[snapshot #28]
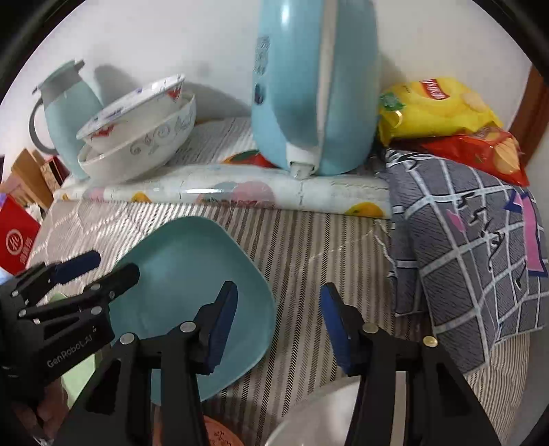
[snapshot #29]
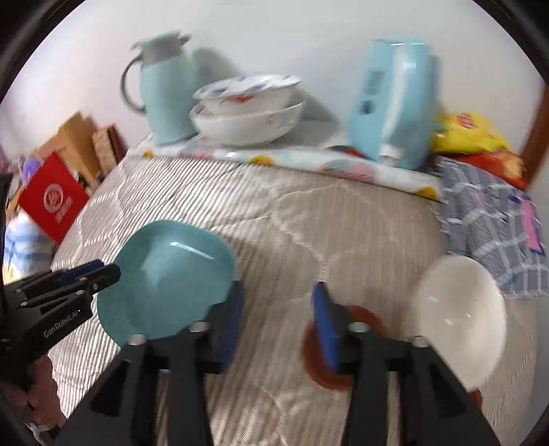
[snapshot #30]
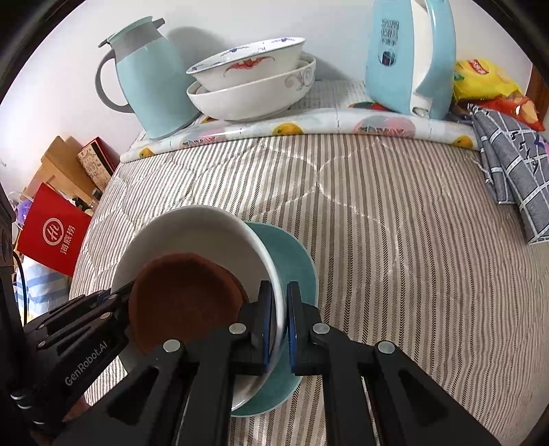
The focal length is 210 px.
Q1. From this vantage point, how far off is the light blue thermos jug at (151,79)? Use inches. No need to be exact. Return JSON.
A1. {"estimate_in": 9}

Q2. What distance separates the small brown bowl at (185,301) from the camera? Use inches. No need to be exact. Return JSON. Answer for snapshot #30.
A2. {"estimate_in": 4}

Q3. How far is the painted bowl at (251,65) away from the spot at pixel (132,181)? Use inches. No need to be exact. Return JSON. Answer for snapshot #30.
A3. {"estimate_in": 10}

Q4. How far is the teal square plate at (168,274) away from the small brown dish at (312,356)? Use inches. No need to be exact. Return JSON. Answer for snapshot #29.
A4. {"estimate_in": 6}

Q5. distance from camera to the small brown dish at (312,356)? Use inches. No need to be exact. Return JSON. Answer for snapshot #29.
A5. {"estimate_in": 6}

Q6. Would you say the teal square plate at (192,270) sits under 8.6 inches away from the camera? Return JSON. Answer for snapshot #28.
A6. {"estimate": true}

